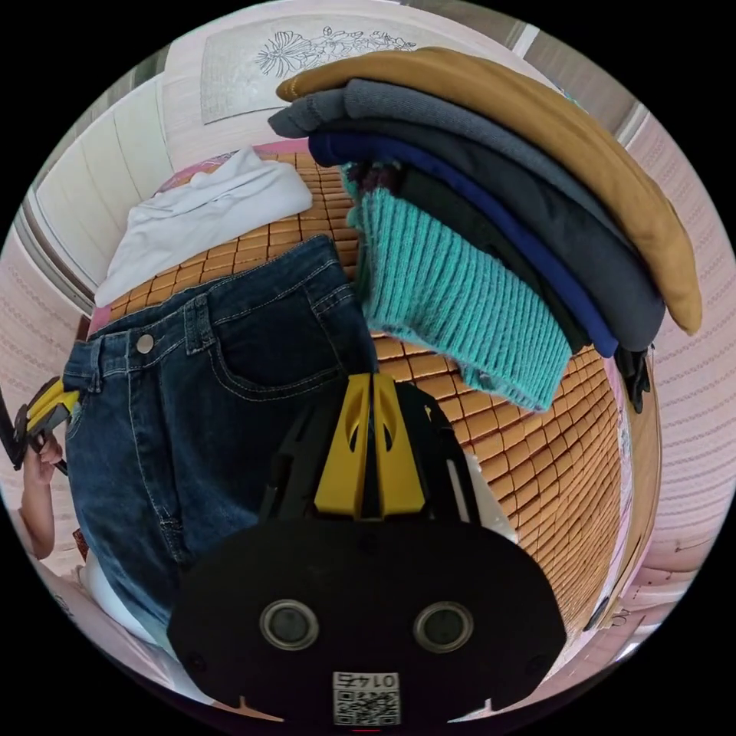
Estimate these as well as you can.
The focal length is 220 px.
Query: Estimate depth: the surface at (225,333). Answer in centimeters. No need to be exact. Reply in plain English.
Result: The surface at (225,333) is at a depth of 20 centimeters.
Query: Quick one: depth of the surface at (240,320), in centimeters? No need to be exact. Reply in plain English.
Result: In this image, the depth of the surface at (240,320) is roughly 20 centimeters.
